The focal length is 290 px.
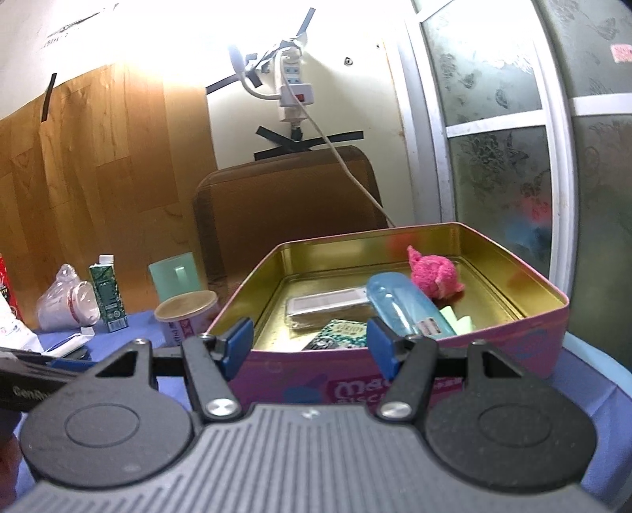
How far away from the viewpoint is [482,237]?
35.2 centimetres

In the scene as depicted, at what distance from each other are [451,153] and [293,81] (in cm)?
35.8

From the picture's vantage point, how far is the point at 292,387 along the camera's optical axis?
199mm

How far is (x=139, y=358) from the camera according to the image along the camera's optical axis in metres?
0.074

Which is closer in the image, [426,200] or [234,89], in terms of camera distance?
[234,89]

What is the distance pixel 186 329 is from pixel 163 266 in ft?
0.520

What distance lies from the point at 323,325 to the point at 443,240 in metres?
0.257

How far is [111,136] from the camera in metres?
0.488

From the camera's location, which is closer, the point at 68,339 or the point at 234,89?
the point at 68,339

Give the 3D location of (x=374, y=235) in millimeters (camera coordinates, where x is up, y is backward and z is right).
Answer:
(31, -474, 108)

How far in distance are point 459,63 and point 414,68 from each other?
0.445ft

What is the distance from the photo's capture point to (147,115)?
0.496m

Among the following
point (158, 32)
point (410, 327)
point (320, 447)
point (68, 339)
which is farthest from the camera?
point (158, 32)

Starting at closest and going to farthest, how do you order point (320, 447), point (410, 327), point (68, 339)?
1. point (320, 447)
2. point (410, 327)
3. point (68, 339)

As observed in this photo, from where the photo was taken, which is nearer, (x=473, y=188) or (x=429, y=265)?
(x=429, y=265)

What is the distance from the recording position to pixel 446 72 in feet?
1.549

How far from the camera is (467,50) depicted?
388 millimetres

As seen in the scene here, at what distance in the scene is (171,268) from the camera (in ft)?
1.412

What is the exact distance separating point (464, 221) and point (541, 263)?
214 millimetres

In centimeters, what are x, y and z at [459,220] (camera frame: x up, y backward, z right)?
(7.4, -58.2, 33.0)

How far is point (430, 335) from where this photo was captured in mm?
223

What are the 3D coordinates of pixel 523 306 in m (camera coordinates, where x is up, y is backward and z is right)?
(-0.056, -0.254, 0.233)

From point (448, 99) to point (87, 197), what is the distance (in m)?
0.794
